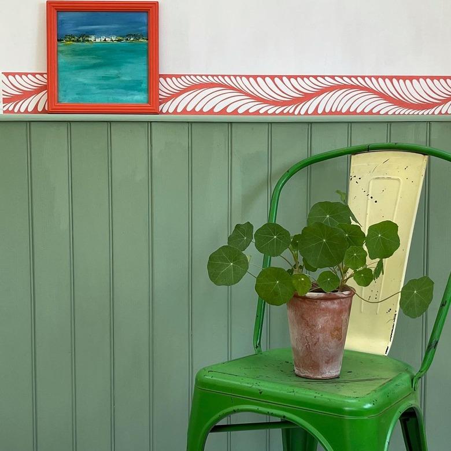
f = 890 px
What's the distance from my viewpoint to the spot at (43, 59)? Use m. I'd estimate 1.75 meters.
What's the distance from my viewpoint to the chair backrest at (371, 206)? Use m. I'd estimate 1.65 meters.
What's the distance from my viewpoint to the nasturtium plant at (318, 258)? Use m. I'd estimate 1.40 meters.
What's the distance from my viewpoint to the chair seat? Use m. I'd estimate 1.36 meters.
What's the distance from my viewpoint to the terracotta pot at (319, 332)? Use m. I'd estimate 1.42 meters.
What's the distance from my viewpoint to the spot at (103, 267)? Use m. I'd estimate 1.76 meters.
